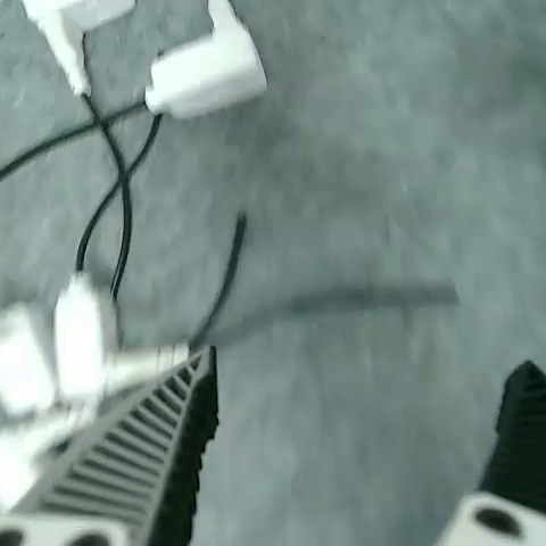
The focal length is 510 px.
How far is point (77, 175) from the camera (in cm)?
27.5
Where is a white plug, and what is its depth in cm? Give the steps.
Position in the image: (213, 73)
Opposite edges: (151, 76), (252, 41)
Size in pixels = √((252 − 151)² + (76 − 41)²) = 107 px
Actual size ≈ 4.8 cm
Distance = focal length × actual size / size in pixels = 510 × 4.8 / 107 = 22.9 cm
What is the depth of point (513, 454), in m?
0.086
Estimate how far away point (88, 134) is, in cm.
27.5
